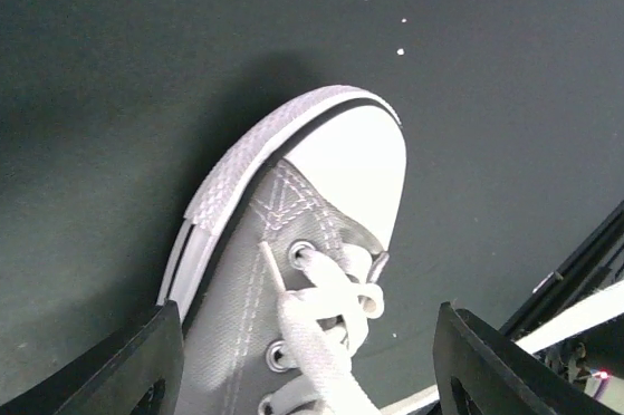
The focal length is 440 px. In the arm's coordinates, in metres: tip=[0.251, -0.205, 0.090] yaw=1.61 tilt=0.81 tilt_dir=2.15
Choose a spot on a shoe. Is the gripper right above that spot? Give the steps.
Shoe: at (280, 253)
Going straight down, the gripper lands at: (189, 274)
Gap right in the image ≈ 0.023 m
Gap up in the image ≈ 0.006 m
Image right, in the arm's axes = (cos(yaw), sin(yaw)) = (cos(1.61), sin(1.61)) = (-0.039, 0.999)
Image up, in the arm's axes = (-sin(yaw), cos(yaw)) = (-0.999, -0.039)
Move = gap right * image right + gap up * image up = 0.023 * (-0.039, 0.999) + 0.006 * (-0.999, -0.039) = (-0.007, 0.023) m
New position = tip + move = (0.251, -0.205) + (-0.007, 0.023) = (0.244, -0.182) m
Length of the move = sqrt((-0.007)^2 + 0.023^2) = 0.024 m
Lined up (within 0.02 m)? 0.024 >= 0.02, so no
